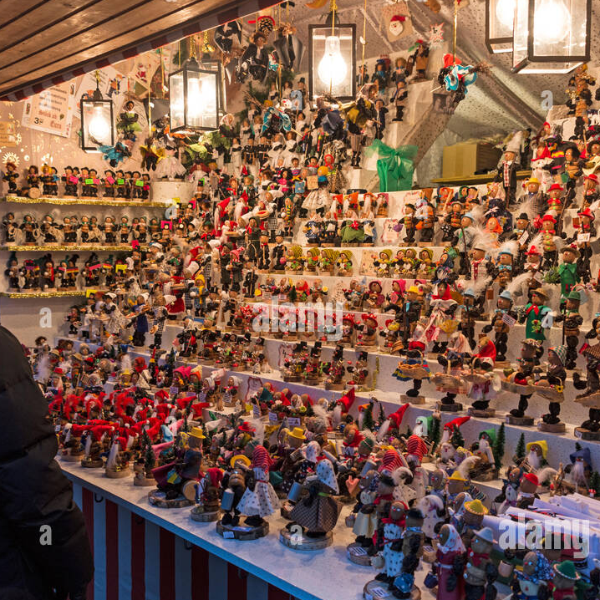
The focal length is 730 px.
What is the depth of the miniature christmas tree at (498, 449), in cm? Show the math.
Edge pixels: (491, 430), (499, 470)
Actual size ~ 19.2 cm
Size in the image = sqrt((499 - 491)**2 + (470 - 430)**2) = 41 px
Depth = focal length * actual size / size in the image = 730 * 19.2 / 41 = 341.9 cm
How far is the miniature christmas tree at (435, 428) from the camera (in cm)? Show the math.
Edge pixels: (439, 414), (434, 445)
Actual size ~ 16.1 cm
Size in the image = sqrt((439 - 434)**2 + (445 - 414)**2) = 31 px
Depth = focal length * actual size / size in the image = 730 * 16.1 / 31 = 379.1 cm
